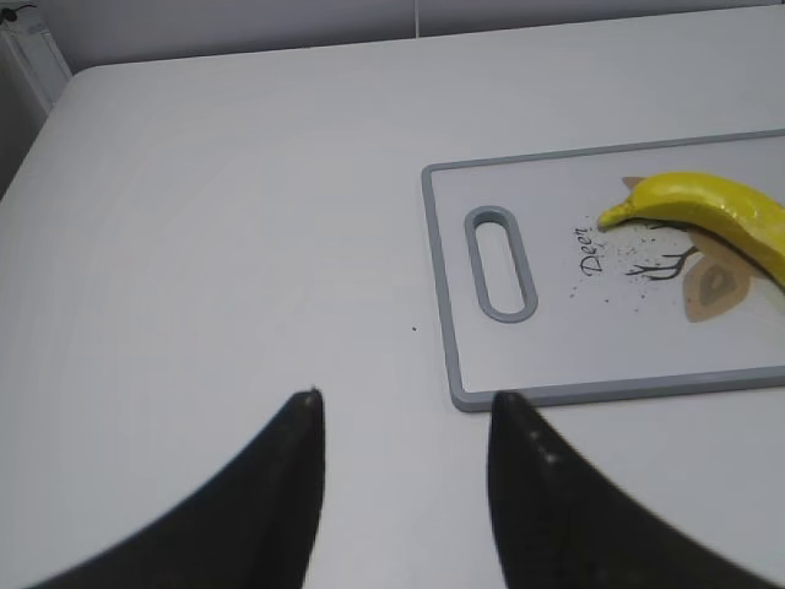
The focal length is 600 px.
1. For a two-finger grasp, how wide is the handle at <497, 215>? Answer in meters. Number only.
0.039
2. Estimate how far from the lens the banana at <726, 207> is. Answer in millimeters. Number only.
418
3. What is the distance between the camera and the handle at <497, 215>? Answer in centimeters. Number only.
47.2
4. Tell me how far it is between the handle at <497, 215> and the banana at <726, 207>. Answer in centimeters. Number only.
15.8
